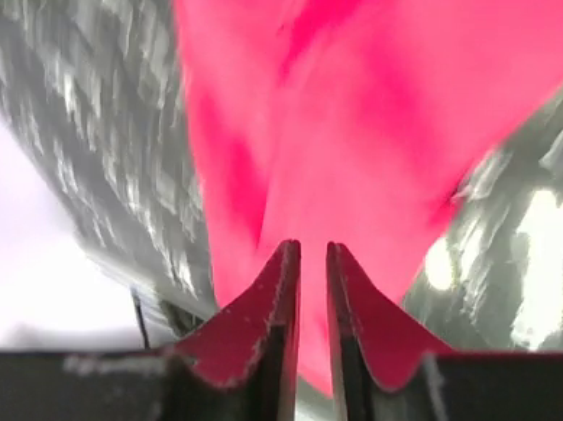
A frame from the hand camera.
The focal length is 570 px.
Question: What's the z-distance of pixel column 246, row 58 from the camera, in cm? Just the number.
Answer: 32.7

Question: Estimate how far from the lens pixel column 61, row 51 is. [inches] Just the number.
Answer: 19.6

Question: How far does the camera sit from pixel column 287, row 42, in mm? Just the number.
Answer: 296

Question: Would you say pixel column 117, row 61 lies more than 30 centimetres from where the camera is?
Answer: Yes.

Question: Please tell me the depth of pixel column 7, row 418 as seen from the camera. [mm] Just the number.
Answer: 34

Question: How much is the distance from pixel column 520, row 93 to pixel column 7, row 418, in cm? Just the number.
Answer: 23.3

